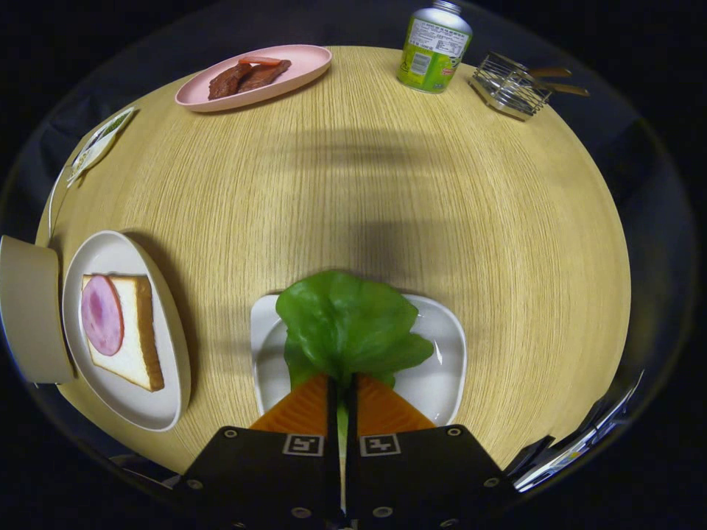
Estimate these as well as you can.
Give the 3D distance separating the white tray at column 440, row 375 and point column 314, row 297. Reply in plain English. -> Straight-line distance, the white tray at column 440, row 375 to point column 314, row 297: 11.1 centimetres.
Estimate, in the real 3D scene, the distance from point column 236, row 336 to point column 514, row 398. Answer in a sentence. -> A straight line from point column 236, row 336 to point column 514, row 398 would be 24.2 centimetres long.
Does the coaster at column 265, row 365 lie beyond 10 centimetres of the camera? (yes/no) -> This photo doesn't show any coaster.
